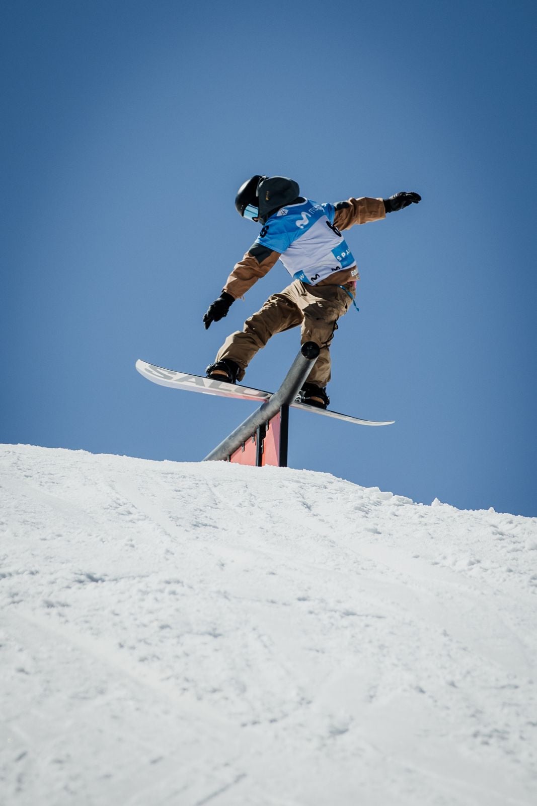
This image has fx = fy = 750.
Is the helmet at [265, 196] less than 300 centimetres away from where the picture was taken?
No
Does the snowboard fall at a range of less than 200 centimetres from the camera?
No
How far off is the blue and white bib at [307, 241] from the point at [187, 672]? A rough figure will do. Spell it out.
Two hundred ninety-one centimetres
